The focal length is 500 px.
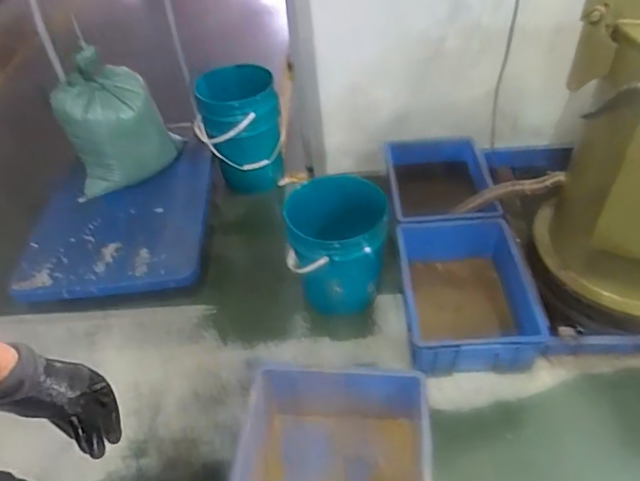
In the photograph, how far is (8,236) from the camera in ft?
7.12

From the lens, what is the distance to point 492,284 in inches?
66.68

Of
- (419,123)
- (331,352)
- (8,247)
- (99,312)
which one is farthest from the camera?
(8,247)

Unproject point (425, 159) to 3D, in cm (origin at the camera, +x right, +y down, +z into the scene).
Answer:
(43.2, -33.3, 202.7)

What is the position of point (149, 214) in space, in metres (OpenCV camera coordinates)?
(-0.579, -0.087, 1.719)

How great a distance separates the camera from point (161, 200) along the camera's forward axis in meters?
1.75

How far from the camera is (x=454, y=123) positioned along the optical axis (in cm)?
190.0

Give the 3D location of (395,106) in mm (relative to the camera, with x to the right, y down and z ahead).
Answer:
(303, -535, 1987)

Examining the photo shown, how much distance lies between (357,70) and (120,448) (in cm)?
161.1

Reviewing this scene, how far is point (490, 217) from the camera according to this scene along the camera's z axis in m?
1.63

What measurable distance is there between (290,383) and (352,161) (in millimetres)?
1139

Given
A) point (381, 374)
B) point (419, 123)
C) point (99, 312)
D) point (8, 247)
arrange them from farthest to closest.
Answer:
point (8, 247), point (419, 123), point (99, 312), point (381, 374)

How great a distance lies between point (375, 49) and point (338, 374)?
1344 millimetres

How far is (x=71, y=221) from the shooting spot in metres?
1.73

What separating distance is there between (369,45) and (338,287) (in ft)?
3.50

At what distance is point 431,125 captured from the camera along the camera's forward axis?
193.6 centimetres

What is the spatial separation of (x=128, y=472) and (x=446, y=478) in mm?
816

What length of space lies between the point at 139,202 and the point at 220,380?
68.4 centimetres

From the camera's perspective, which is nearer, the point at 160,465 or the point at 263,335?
the point at 160,465

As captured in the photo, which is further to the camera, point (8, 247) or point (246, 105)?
point (8, 247)

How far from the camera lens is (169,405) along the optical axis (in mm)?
1434

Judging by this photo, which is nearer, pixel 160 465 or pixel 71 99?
pixel 160 465

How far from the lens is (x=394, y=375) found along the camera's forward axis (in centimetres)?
118.6
